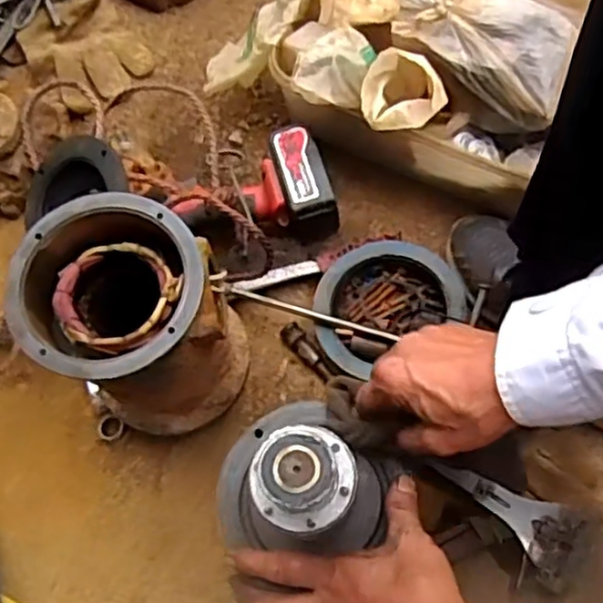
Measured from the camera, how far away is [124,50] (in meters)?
0.862

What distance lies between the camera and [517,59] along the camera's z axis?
659 mm

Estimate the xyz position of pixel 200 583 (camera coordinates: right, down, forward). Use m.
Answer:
(-0.093, 0.265, 0.653)

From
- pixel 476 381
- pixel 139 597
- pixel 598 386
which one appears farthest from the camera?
pixel 139 597

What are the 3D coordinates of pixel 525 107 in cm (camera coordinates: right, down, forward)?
(21.5, -18.4, 67.4)

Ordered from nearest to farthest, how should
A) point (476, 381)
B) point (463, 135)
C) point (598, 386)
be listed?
point (598, 386) → point (476, 381) → point (463, 135)

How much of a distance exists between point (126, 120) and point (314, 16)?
0.247 meters

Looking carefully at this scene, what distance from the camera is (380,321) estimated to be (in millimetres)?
708

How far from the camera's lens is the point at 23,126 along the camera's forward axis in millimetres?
779

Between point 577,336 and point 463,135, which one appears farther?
point 463,135

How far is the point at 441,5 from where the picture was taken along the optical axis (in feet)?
2.198

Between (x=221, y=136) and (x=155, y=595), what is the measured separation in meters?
0.493

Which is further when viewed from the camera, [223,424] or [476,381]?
[223,424]

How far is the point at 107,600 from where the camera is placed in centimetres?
64.5

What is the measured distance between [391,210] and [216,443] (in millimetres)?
307

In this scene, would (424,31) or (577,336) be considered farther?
(424,31)

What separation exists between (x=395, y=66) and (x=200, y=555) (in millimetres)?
494

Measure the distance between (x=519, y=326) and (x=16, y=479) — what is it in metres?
0.520

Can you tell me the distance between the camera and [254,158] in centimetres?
80.1

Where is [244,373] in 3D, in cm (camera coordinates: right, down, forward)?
(-5.3, 7.1, 67.8)

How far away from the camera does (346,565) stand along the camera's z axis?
0.435 meters

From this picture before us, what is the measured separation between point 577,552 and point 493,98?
42.9 centimetres

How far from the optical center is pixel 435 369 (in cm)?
42.4
